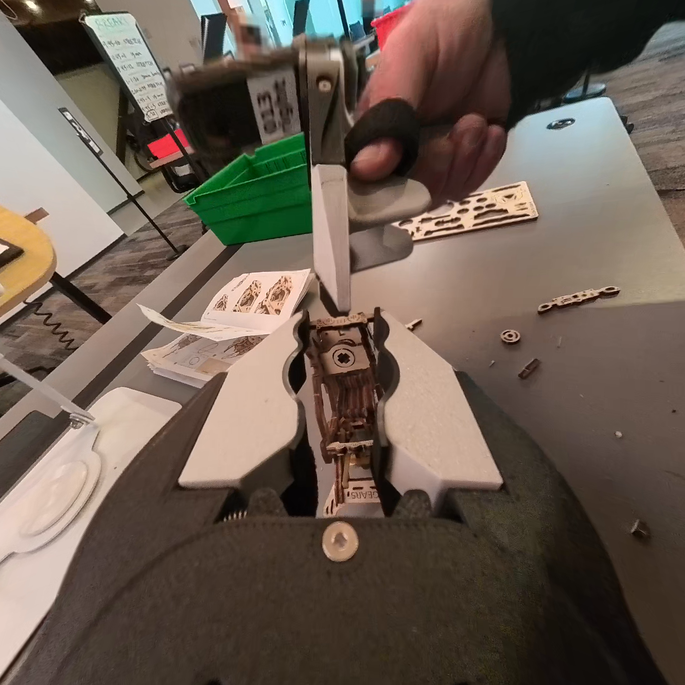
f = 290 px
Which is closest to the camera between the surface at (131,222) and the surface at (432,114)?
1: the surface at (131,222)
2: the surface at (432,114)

2: the surface at (432,114)

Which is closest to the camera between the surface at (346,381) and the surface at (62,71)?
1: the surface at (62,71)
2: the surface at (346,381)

2: the surface at (346,381)

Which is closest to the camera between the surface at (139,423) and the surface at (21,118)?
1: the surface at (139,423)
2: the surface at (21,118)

1: the surface at (139,423)

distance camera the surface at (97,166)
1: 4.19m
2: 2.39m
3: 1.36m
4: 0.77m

1: 4.19m

